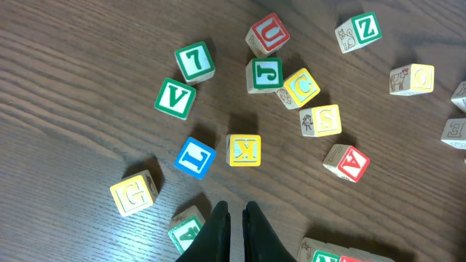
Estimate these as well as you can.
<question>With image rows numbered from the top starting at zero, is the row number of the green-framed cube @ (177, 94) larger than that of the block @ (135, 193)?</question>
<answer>no</answer>
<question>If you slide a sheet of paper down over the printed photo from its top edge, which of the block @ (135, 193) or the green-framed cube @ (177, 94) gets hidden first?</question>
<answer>the green-framed cube</answer>
